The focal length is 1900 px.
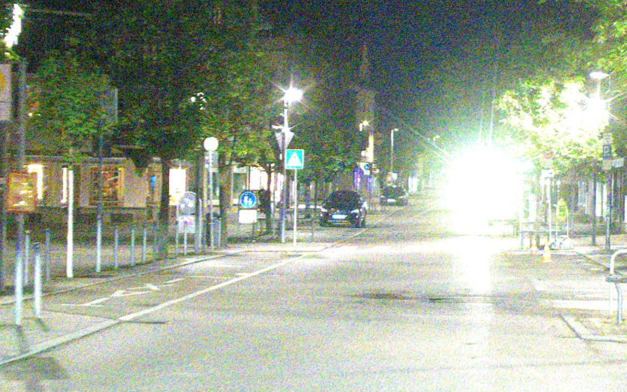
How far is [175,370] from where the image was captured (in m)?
16.6

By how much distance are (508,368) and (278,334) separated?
176 inches

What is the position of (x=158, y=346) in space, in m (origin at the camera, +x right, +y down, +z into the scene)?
(-1.58, 1.52, 19.45)

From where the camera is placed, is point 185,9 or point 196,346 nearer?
point 196,346

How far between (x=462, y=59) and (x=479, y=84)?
1.16m

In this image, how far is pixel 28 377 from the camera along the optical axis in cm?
1612

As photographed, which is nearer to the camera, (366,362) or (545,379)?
(545,379)

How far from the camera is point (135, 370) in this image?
1678 centimetres

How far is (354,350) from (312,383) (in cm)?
319

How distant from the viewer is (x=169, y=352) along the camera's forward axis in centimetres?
1873

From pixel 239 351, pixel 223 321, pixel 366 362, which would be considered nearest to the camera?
pixel 366 362

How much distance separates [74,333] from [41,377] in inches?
169

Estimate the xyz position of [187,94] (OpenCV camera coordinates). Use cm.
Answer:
(-302, -242, 4599)

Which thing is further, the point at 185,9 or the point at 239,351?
the point at 185,9

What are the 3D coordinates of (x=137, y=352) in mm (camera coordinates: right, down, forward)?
(-1716, 1513, 18600)

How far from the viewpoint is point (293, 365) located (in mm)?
17211

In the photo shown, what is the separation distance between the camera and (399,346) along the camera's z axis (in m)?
19.3

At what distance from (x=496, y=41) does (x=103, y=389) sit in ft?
196

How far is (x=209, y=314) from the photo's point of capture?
2428cm

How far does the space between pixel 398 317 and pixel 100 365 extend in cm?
742

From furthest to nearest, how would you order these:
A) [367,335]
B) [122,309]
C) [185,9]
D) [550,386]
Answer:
[185,9], [122,309], [367,335], [550,386]

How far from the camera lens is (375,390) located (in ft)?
49.4

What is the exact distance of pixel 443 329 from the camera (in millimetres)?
21899
